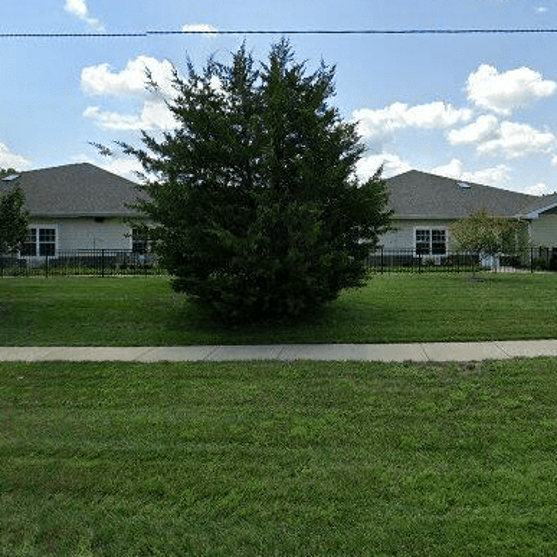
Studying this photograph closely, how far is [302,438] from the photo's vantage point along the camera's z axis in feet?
14.8

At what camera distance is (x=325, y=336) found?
28.4 ft

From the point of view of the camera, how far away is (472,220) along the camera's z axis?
18.1 m

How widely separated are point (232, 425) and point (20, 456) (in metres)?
1.71

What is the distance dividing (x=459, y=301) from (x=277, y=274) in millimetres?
4579

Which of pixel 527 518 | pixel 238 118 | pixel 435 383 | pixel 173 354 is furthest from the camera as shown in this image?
pixel 238 118

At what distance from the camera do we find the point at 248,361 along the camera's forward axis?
724 cm

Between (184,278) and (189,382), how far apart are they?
11.3 feet

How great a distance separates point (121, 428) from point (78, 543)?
1774 millimetres

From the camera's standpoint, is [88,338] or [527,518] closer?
[527,518]

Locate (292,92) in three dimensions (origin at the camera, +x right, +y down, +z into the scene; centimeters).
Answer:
(28, -341, 890)

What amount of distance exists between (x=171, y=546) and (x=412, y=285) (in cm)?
1185

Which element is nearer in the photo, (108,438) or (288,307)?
(108,438)

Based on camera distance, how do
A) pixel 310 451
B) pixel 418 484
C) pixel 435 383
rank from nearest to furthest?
pixel 418 484, pixel 310 451, pixel 435 383

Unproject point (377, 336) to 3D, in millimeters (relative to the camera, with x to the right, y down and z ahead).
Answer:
(1697, 957, 8329)

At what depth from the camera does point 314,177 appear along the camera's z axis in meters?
8.82

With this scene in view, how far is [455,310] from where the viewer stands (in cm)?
994

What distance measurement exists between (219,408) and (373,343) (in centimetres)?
338

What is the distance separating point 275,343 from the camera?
842 centimetres

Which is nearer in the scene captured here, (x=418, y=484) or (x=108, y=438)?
(x=418, y=484)

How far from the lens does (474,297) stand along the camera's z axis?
11562mm

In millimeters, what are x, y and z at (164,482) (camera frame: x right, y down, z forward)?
(-800, 1467, 3849)

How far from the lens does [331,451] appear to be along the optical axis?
166 inches
